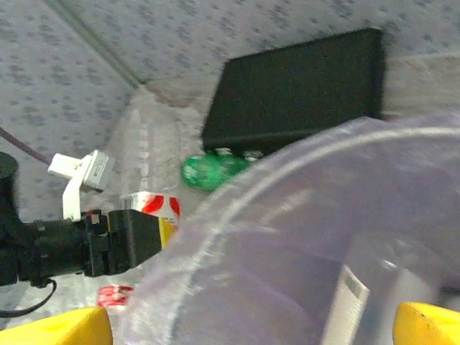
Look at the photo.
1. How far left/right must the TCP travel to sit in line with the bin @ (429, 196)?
10.5 centimeters to the right
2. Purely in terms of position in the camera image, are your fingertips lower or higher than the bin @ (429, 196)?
lower
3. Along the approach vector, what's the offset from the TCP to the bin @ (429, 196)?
11.4 centimeters
